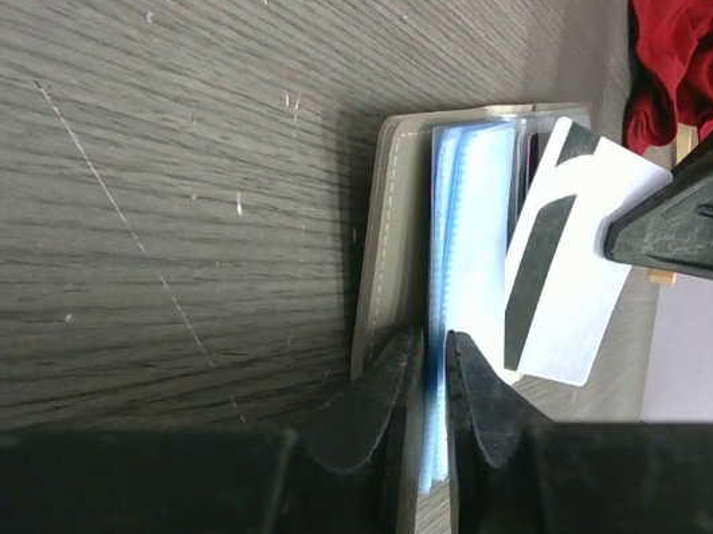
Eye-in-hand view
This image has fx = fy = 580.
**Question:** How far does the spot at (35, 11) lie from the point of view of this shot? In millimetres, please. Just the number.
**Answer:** 75

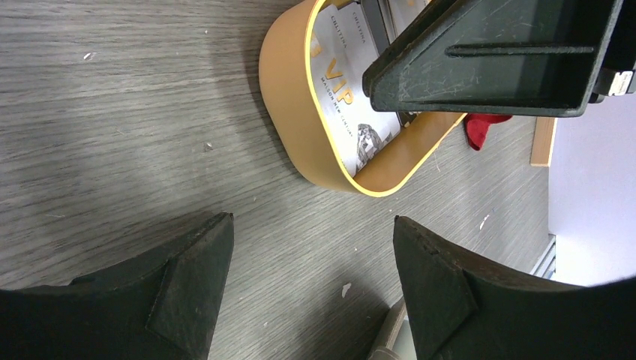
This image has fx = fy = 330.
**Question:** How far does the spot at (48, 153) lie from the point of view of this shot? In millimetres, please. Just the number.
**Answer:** 109

